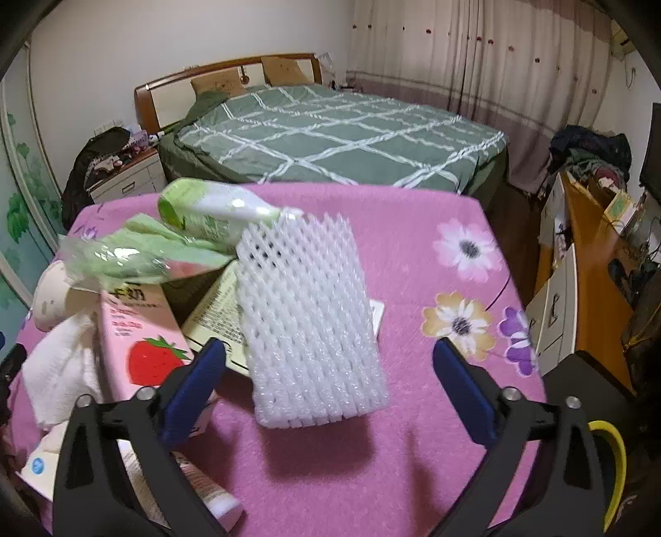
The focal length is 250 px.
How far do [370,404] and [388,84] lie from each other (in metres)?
3.180

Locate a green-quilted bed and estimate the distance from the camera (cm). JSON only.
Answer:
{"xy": [331, 127], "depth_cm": 110.0}

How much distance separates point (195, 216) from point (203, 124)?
5.220ft

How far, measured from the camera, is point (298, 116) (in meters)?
1.306

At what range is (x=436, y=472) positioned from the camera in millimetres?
105

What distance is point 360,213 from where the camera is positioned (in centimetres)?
24.9

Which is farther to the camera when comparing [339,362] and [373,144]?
[373,144]

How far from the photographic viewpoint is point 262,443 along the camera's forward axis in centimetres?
12.2

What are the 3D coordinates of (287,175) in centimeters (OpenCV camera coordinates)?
(-12.0, -27.9, 70.8)

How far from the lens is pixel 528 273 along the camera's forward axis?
125.1 cm

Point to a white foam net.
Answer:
(310, 322)

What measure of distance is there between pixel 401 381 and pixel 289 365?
0.081 meters

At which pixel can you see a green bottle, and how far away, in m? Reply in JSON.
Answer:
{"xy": [211, 214], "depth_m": 0.202}

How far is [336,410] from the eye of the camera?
10.3 cm

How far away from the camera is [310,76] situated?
2149 millimetres

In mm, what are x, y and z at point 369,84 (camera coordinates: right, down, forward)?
(498, -2245, 2431)

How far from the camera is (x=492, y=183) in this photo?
3.613 feet

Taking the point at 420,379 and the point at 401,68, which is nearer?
the point at 420,379

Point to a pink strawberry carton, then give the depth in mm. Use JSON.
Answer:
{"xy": [141, 331], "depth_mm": 106}

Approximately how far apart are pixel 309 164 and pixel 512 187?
2.368m

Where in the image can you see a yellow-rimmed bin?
(612, 467)

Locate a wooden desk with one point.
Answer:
[595,288]

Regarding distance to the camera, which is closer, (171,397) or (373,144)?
(171,397)
